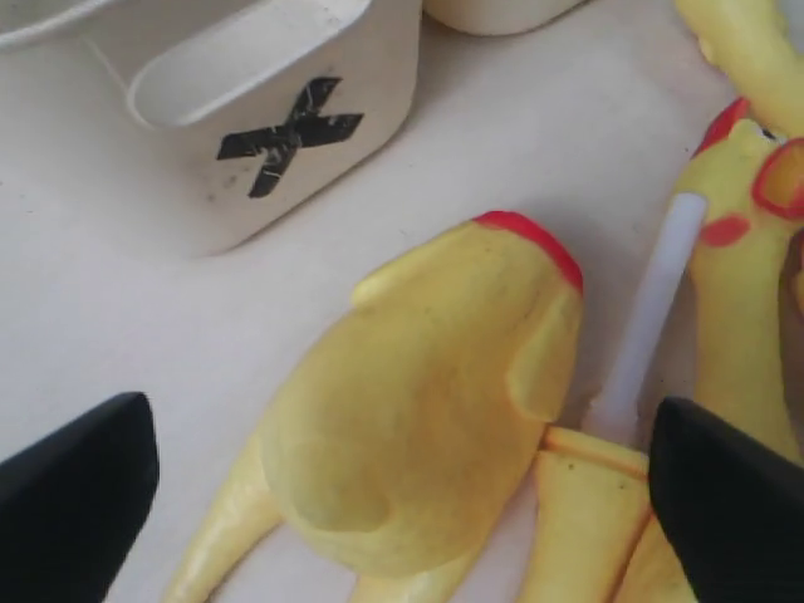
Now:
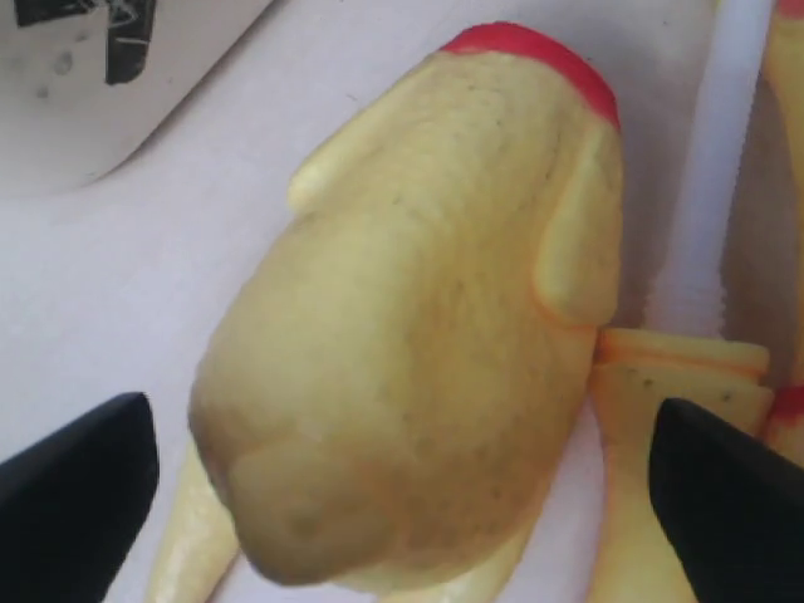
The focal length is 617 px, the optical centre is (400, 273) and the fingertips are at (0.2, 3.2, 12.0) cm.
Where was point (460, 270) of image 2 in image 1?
[457, 361]
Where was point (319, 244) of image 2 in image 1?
[373, 327]
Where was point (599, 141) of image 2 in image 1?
[566, 300]
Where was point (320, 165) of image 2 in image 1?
[380, 278]
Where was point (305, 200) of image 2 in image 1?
[366, 298]
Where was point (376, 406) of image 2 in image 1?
[389, 431]
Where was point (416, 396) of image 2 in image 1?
[416, 431]
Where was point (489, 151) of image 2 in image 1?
[491, 292]
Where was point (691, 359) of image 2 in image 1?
[603, 456]
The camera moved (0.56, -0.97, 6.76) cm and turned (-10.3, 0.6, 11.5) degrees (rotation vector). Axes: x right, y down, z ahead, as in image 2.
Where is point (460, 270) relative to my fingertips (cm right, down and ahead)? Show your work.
Same point in image 1: (457, 361)
Lens distortion: small
Corrected for the turn = (457, 361) rotated by (10.3, -0.6, -11.5) degrees = (455, 238)
Shift in y = 238 − 270 = -32 px
Pixels from centre = 238 − 273 = -35 px
Depth = (focal length × move down − pixels from centre × move ahead) / shift = (617 × (-0.97) − (-35) × 6.76) / (-32) = (-598.49 − (-236.6)) / (-32) = -361.89 / (-32) = 11.3 cm
Right of the camera = (x − centre x) × depth / focal length = (460 − 400) × 11.3 / 617 = 1.1 cm
Down from the camera = (y − centre y) × depth / focal length = (270 − 273) × 11.3 / 617 = -0.1 cm
Offset = (right, down, depth) − fingertips = (1.1, -0.1, 11.3) − (0.2, 3.2, 12.0) = (0.9, -3.3, -0.7) cm
Between the fingers? no
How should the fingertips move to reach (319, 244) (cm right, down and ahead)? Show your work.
Same point in image 1: (373, 327)
Lens distortion: small
Corrected for the turn = (373, 327) rotated by (10.3, -0.6, -11.5) degrees = (367, 221)
Shift in x = 367 − 319 = 48 px
Pixels from centre = 367 − 400 = -33 px
Depth = (focal length × move right − pixels from centre × move ahead) / shift = (617 × 0.56 − (-33) × 6.76) / 48 = (345.52 − (-223.08)) / 48 = 568.6 / 48 = 11.8 cm
Right of the camera = (x − centre x) × depth / focal length = (319 − 400) × 11.8 / 617 = -1.5 cm
Down from the camera = (y − centre y) × depth / focal length = (244 − 273) × 11.8 / 617 = -0.6 cm
Offset = (right, down, depth) − fingertips = (-1.5, -0.6, 11.8) − (0.2, 3.2, 12.0) = (-1.7, -3.8, -0.2) cm
Between the fingers? no
